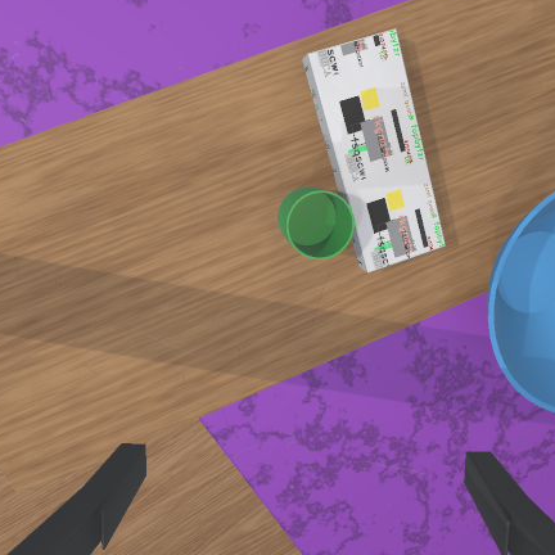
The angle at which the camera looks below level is 74 deg.
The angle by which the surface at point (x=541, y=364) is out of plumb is 34 deg.
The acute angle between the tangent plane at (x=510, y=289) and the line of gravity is 90 deg.
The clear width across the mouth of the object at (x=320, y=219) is 0.04 metres.
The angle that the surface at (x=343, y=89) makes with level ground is 0 deg.
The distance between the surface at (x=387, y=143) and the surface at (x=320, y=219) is 0.06 metres.
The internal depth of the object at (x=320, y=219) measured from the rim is 0.04 metres.
